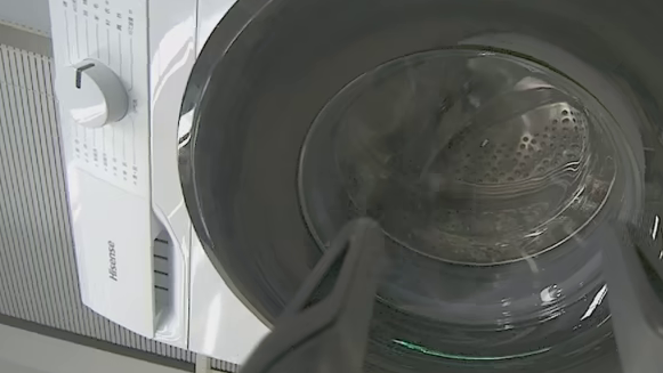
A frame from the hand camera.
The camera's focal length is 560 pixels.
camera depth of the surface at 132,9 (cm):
44
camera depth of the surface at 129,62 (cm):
47
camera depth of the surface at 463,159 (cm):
48
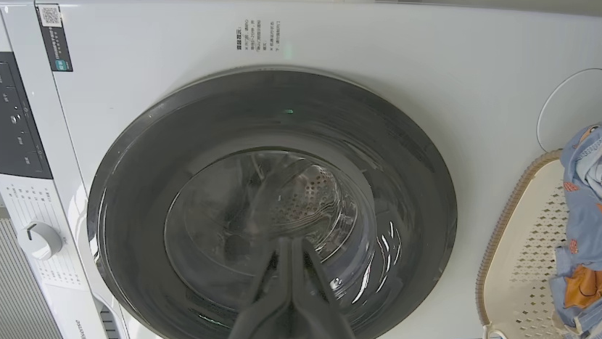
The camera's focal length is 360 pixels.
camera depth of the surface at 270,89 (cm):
34
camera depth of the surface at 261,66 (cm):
38
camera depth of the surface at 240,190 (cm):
48
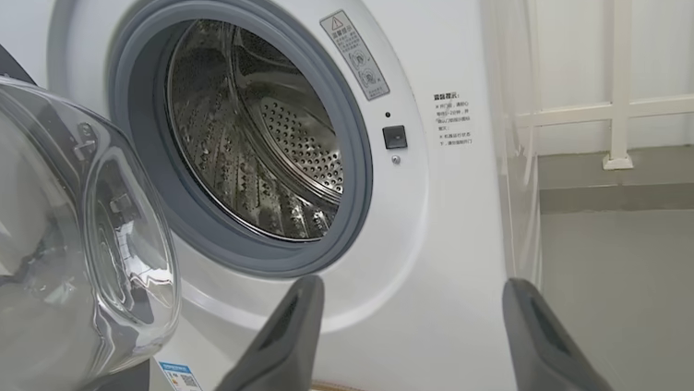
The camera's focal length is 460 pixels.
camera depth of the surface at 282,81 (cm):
76
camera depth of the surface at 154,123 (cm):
57
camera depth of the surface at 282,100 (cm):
78
